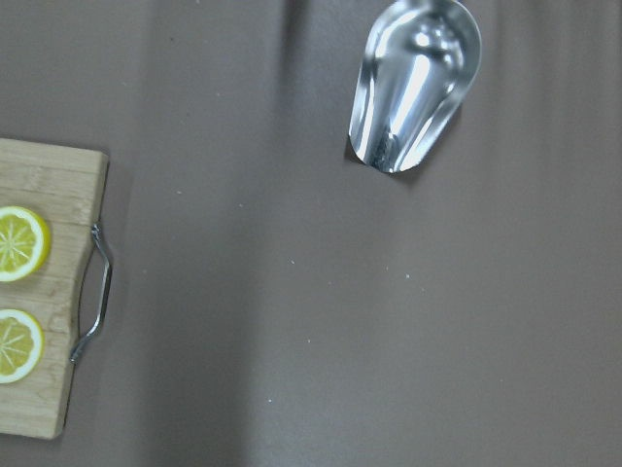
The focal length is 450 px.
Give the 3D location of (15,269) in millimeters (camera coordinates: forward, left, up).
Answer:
(358, 237, -29)

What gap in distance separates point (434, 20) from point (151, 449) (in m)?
0.439

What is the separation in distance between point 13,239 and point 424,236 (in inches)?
13.55

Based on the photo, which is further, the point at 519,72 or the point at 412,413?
the point at 519,72

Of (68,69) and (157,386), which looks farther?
(68,69)

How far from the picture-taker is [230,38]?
417mm

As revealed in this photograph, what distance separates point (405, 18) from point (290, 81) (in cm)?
11.4

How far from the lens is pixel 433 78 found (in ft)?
1.286

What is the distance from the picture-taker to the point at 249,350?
389 millimetres

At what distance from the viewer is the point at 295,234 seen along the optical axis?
401 mm

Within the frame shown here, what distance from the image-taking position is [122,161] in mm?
403

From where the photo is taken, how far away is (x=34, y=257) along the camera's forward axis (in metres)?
0.359

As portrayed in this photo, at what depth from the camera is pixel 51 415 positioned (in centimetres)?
36.4

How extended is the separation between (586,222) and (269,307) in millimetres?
299

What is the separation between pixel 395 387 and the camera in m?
0.391

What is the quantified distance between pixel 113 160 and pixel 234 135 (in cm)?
11.0

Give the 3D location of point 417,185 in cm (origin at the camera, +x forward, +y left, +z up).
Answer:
(41.0, -9.6, 4.3)

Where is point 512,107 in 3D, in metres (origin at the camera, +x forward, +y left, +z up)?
(0.419, -0.187, 0.116)

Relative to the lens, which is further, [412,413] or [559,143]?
[559,143]

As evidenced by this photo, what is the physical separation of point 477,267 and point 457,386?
10.7cm

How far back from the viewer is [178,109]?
409 mm
